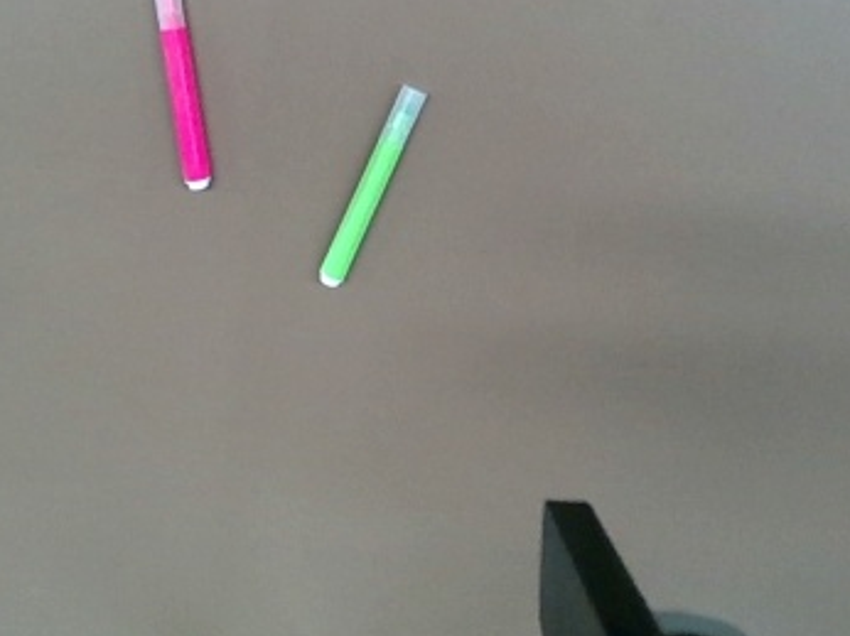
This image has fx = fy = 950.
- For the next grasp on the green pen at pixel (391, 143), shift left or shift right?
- Easy: right.
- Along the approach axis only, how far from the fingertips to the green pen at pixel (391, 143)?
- Close to 0.411 metres.
